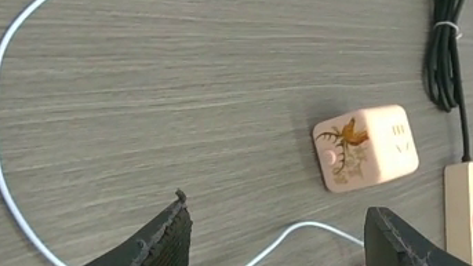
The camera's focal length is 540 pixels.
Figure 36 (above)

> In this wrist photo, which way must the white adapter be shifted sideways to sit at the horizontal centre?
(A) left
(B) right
A
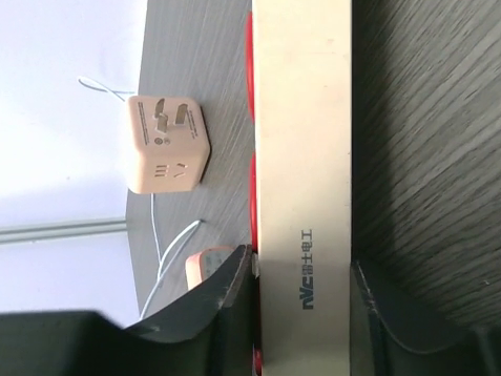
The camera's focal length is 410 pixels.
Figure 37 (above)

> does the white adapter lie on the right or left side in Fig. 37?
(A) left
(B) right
A
